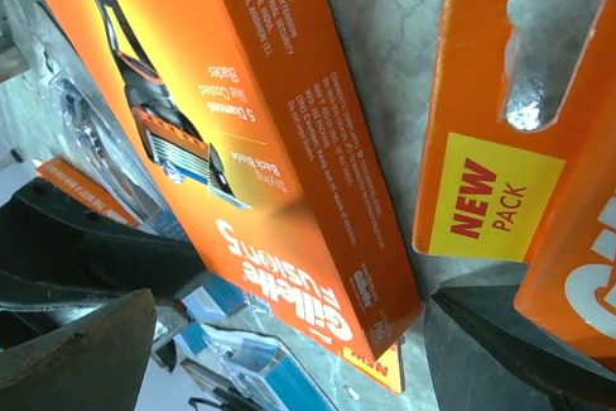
The distance separating the orange pack at (208, 44) from the fingertips is 8 centimetres.
